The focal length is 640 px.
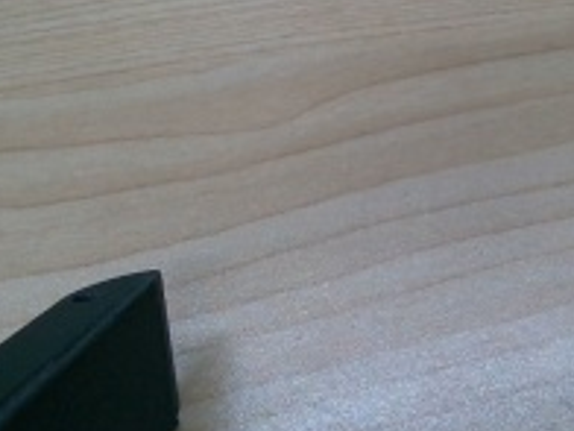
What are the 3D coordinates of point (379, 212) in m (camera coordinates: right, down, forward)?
(0.016, 0.000, 0.110)

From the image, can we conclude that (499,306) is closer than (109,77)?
Yes

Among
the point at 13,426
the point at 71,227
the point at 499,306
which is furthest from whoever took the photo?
the point at 71,227

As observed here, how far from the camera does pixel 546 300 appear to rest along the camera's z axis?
9.6cm

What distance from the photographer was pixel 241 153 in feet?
0.397

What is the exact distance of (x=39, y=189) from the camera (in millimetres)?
124

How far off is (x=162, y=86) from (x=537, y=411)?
0.304 ft

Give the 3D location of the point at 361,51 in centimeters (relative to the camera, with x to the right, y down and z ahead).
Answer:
(1.6, -3.3, 12.9)

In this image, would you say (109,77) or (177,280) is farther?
(109,77)

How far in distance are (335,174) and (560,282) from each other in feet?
0.144

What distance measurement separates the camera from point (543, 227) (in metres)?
0.103

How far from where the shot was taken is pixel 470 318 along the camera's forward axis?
0.318 feet

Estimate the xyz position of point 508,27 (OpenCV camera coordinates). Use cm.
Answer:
(4.5, -3.9, 12.6)

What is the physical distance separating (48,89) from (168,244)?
0.149 feet

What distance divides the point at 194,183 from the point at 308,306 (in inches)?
1.28

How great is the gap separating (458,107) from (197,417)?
7.2 cm

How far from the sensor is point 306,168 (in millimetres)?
117

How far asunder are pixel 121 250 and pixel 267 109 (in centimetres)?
3.7

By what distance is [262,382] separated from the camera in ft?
0.323

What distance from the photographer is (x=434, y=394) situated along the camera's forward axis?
0.092 metres

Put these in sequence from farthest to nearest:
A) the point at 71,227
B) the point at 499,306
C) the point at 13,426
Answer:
the point at 71,227 > the point at 499,306 > the point at 13,426

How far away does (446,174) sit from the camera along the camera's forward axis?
0.111m
